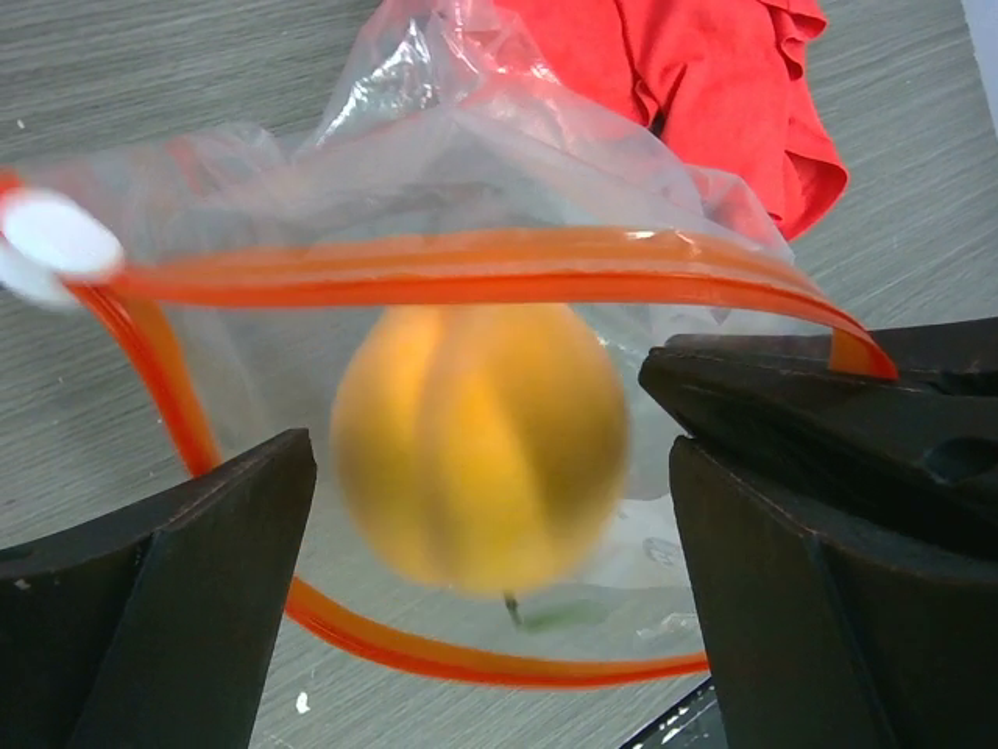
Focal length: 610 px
the yellow round fruit camera range: 5 inches
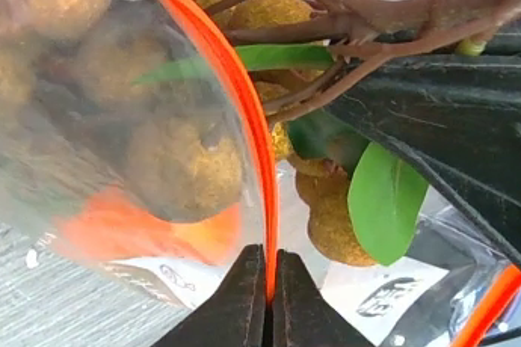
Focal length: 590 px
the yellow fruit at (332, 239) camera range: 6 inches
